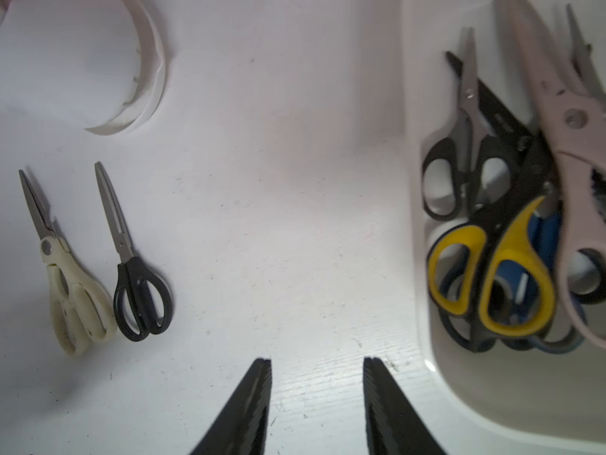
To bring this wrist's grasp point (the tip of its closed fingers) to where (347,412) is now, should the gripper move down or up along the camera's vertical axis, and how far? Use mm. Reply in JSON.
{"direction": "down", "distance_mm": 92}

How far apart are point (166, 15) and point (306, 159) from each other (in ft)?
0.58

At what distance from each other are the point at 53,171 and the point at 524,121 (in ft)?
1.39

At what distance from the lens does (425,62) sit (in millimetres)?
175

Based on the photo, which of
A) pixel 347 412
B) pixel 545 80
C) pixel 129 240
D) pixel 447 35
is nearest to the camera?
pixel 545 80

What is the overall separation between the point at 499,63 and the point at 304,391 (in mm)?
270

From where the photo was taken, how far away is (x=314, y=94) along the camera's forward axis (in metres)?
0.20

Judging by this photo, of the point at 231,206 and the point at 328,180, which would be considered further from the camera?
the point at 231,206

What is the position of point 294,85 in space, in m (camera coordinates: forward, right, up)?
(0.202, -0.007, 0.105)

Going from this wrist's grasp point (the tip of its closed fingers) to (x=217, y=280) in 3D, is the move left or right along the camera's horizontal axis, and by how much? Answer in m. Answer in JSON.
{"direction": "left", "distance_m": 0.081}

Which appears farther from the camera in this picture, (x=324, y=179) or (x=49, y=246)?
(x=49, y=246)

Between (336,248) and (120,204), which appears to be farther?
(120,204)

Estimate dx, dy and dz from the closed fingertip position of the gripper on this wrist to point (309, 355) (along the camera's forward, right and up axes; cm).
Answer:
(12.0, 0.2, -5.1)

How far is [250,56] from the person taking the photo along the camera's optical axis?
0.21 metres

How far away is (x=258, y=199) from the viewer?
0.713 feet

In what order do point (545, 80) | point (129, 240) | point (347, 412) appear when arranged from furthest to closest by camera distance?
point (129, 240) > point (347, 412) > point (545, 80)

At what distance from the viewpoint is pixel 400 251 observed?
190mm

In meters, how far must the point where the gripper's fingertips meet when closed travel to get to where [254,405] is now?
0.03

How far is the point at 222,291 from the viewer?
0.23 meters

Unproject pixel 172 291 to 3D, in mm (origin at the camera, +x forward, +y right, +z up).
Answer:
(249, -125, -57)

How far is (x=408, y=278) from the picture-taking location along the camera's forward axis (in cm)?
18.9

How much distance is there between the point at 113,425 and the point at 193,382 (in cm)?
12.1

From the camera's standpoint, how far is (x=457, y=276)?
0.569 feet

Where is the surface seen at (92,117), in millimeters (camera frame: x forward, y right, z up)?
(213, -171, 84)

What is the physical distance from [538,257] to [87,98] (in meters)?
0.33

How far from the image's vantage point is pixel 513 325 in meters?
0.15
